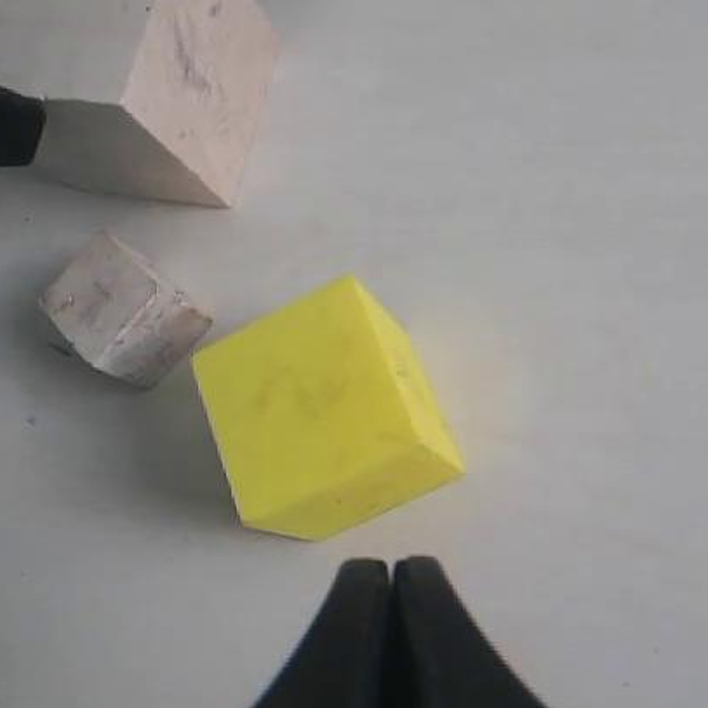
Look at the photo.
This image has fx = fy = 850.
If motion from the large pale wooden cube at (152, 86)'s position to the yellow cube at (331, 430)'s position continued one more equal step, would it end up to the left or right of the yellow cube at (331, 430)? right
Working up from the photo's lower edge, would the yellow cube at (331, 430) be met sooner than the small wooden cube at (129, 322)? yes
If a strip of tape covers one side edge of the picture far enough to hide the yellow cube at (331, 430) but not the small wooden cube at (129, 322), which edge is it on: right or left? right
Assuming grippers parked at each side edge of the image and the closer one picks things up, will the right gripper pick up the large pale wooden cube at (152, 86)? no
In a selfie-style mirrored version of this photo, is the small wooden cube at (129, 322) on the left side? no
